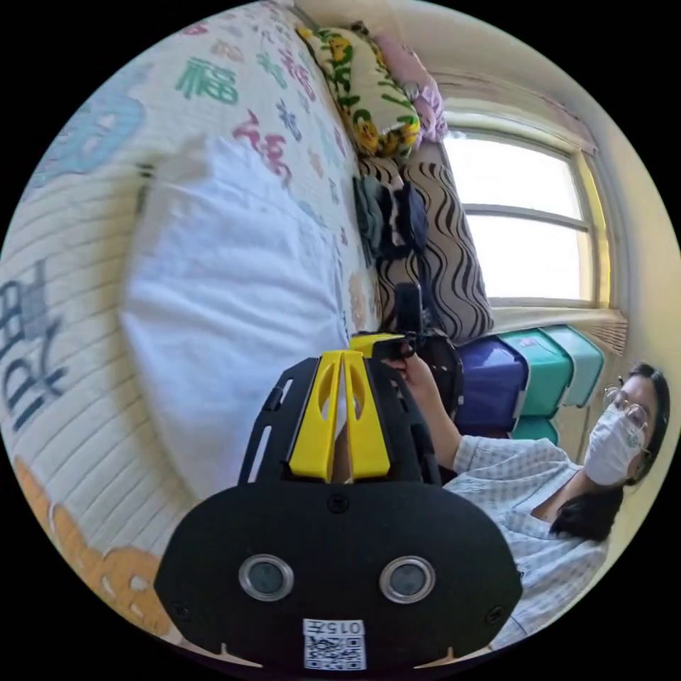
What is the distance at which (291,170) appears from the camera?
0.784ft

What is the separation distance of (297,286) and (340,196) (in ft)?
1.35

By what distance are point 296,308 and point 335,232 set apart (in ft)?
0.91

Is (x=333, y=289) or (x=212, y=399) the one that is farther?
(x=333, y=289)

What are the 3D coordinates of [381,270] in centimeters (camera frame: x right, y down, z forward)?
(21.7, -41.7, 102.9)

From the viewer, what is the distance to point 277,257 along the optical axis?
223 mm

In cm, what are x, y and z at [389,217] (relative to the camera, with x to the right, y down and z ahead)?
(19.5, -53.2, 70.5)

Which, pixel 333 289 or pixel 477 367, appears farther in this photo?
pixel 477 367

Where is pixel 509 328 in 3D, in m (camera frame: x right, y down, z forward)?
(1.091, -0.120, 1.026)

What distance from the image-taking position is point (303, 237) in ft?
0.93

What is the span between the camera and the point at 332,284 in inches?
15.09

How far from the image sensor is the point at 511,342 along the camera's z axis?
0.95 metres

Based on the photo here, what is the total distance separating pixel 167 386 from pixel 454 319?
1240mm

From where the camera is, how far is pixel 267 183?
19.5cm

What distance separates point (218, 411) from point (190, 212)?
165mm

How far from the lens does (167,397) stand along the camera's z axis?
9.9 cm

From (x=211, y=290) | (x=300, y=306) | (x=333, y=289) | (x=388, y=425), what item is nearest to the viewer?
(x=388, y=425)

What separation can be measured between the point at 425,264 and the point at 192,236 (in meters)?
1.15

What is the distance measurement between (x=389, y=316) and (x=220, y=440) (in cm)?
108.1

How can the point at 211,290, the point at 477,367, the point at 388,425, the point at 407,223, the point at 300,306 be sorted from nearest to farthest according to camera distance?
the point at 388,425 < the point at 211,290 < the point at 300,306 < the point at 407,223 < the point at 477,367

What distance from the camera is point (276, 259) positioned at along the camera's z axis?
220mm

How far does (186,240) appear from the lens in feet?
0.35

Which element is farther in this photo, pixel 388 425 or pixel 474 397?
pixel 474 397
